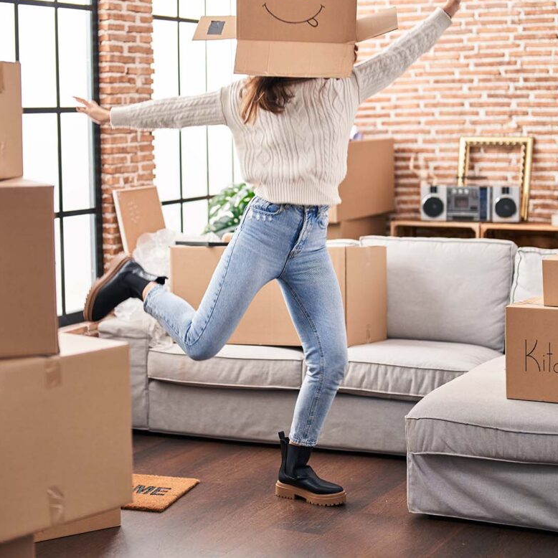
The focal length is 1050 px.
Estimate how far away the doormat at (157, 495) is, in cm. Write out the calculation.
Edge pixels: (132, 477), (198, 483)
Real span: about 23.3 cm
Span in pixels = sqrt((198 - 132)^2 + (483 - 477)^2) = 66 px
Distance = focal length * real span / span in pixels = 1050 * 23.3 / 66 = 370.7 cm
